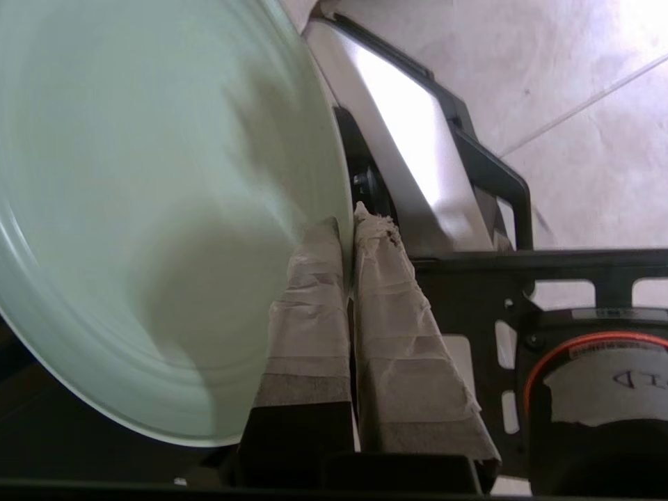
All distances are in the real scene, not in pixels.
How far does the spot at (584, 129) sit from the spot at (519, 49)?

It comes to 142 millimeters.

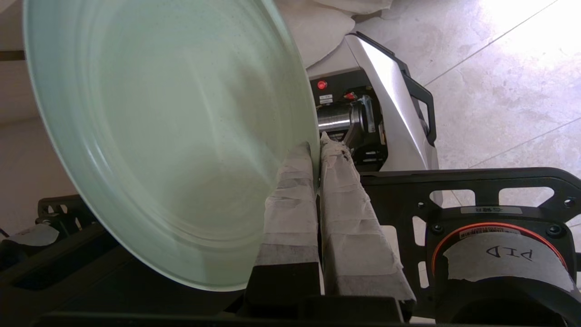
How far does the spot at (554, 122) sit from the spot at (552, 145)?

It comes to 75 millimeters.

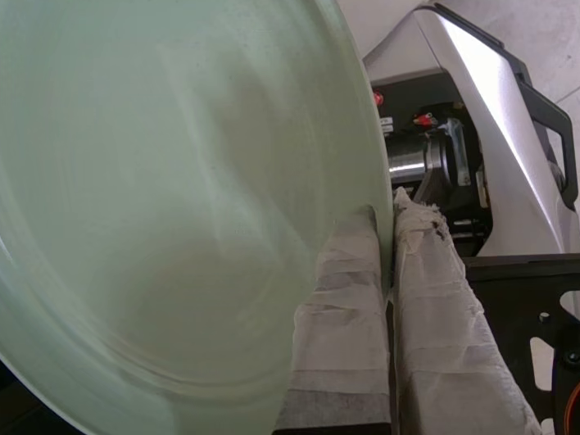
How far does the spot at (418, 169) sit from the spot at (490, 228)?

It comes to 165 millimeters.

